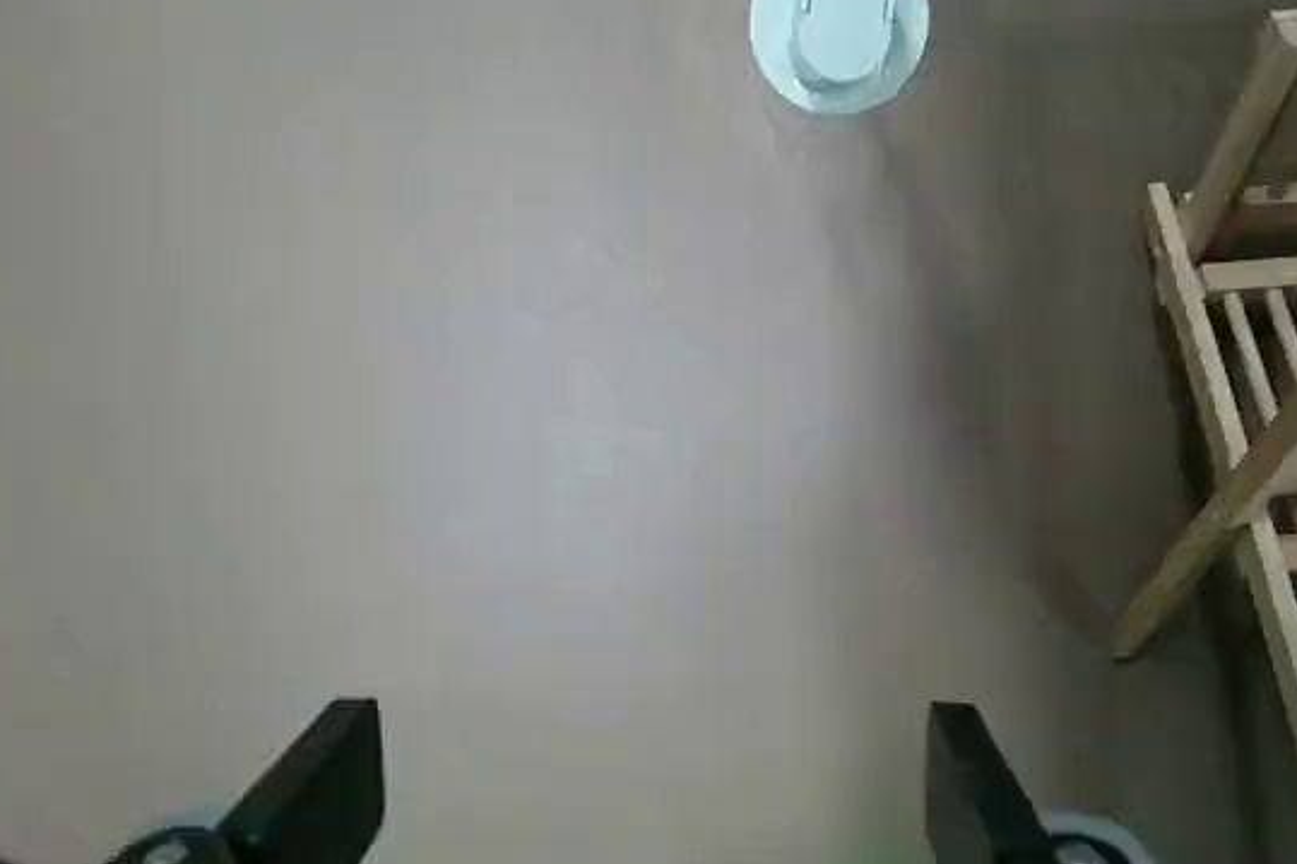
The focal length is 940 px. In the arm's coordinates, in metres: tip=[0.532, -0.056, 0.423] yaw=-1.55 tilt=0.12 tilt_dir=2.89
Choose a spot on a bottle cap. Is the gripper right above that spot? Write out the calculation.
Bottle cap: at (836, 18)
Spot straight below the gripper: (731, 328)
Offset right in the image ≈ 0.040 m
Offset up in the image ≈ 0.136 m
Image right, in the arm's axes = (cos(yaw), sin(yaw)) = (cos(-1.55), sin(-1.55)) = (0.021, -1.000)
Image up, in the arm's axes = (-sin(yaw), cos(yaw)) = (1.000, 0.021)
Move = offset right * image right + offset up * image up = 0.040 * (0.021, -1.000) + 0.136 * (1.000, 0.021) = (0.137, -0.037) m
New position = tip + move = (0.532, -0.056) + (0.137, -0.037) = (0.669, -0.093) m
Distance to move = sqrt(0.137^2 + (-0.037)^2) = 0.142 m
Lined up (within 0.02 m)? 0.142 >= 0.02, so no
